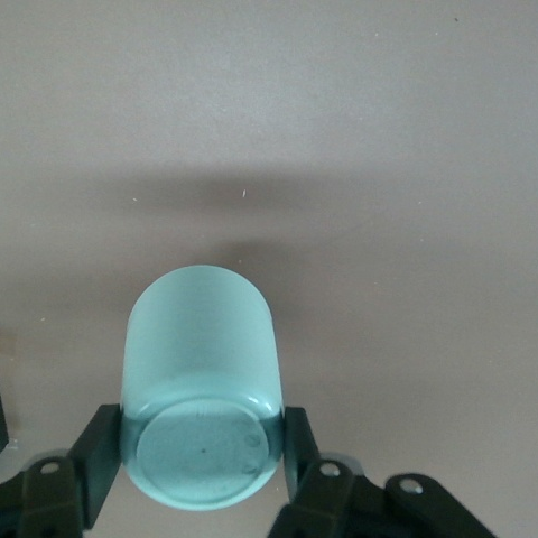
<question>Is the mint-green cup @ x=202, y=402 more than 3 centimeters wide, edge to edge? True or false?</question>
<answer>True</answer>
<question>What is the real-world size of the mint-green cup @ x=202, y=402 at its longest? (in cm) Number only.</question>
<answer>10.4</answer>
